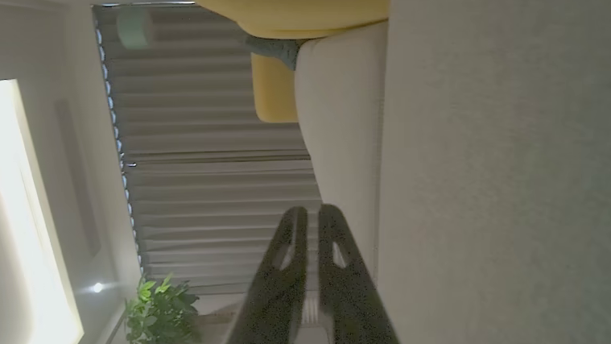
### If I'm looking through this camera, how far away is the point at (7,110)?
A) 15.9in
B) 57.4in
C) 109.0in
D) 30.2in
C)

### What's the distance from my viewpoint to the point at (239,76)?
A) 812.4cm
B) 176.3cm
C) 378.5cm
C)

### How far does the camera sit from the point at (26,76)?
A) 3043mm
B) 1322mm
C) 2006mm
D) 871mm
A)

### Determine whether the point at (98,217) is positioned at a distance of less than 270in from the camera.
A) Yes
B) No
A)

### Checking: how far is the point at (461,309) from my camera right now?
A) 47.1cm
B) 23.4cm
B)

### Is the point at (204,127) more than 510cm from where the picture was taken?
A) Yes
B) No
B)

